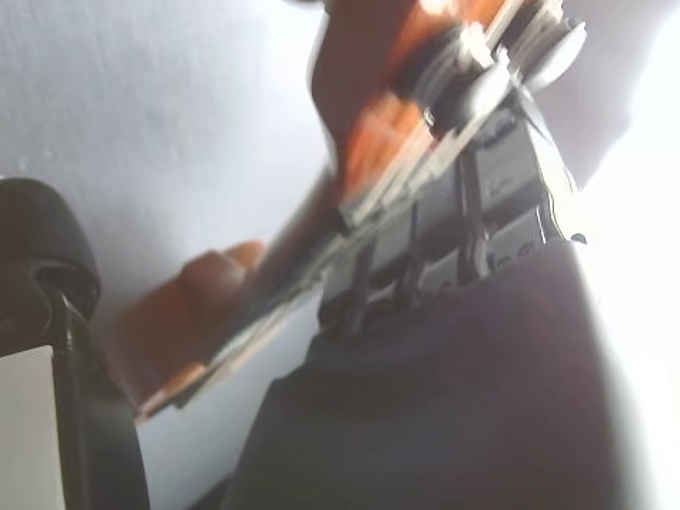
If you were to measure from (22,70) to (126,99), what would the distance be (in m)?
0.036

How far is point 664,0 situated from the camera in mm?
284

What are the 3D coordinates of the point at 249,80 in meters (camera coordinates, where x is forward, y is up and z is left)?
(0.211, 0.078, 0.040)

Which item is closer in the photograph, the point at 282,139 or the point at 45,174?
the point at 45,174

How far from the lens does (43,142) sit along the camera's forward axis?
16.0cm

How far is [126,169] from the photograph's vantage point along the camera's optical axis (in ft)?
0.635

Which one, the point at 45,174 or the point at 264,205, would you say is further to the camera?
the point at 264,205

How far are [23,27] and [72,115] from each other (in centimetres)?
3.3

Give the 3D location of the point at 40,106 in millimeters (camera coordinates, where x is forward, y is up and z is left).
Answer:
(152, 47, 95)

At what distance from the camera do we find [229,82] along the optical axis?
0.203 m

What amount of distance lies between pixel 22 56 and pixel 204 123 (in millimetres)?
77

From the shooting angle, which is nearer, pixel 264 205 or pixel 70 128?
pixel 70 128

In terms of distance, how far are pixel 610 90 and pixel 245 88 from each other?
275mm

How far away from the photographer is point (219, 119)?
0.697 ft

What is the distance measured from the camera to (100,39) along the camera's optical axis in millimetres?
151

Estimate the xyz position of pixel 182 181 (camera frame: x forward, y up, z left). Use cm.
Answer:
(22.1, 3.4, 7.3)

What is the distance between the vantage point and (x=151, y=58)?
0.555 feet

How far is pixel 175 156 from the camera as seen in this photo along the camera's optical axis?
208 millimetres

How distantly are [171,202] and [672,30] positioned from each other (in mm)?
325

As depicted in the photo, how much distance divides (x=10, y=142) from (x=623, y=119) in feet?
1.228

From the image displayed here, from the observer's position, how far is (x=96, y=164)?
182mm
